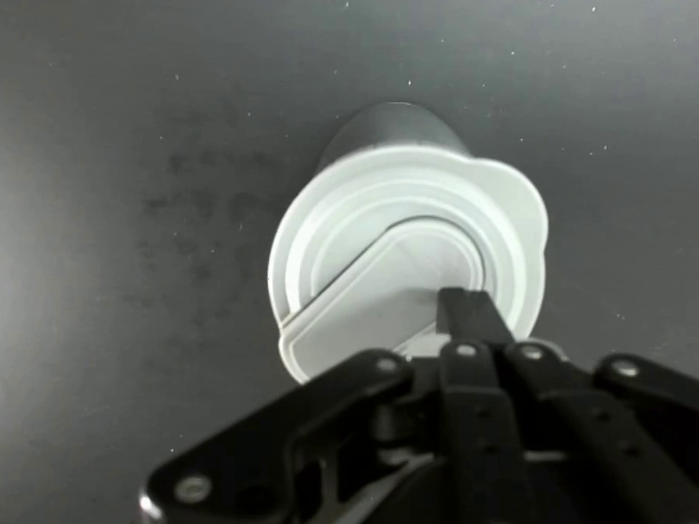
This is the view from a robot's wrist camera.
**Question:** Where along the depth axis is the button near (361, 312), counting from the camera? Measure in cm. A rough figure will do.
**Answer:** 18

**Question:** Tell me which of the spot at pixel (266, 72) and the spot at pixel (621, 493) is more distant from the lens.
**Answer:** spot at pixel (266, 72)

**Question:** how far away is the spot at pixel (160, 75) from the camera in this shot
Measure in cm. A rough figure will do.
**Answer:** 40

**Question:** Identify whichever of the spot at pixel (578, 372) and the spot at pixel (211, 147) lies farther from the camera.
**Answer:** spot at pixel (211, 147)

